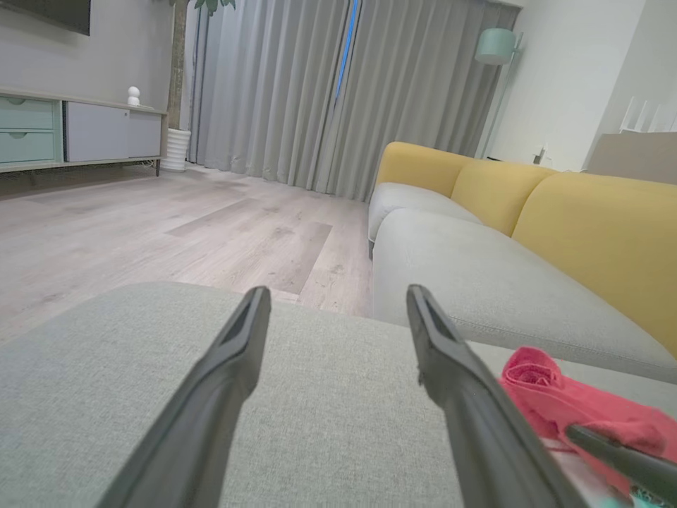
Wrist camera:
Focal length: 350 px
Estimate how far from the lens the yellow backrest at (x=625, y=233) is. 37.4 in.
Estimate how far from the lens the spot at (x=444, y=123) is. 138.2 in.
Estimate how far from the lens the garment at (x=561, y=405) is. 9.1 in.
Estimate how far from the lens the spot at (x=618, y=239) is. 38.0 in.
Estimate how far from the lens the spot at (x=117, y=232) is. 59.2 in.
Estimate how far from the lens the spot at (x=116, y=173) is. 101.4 in.
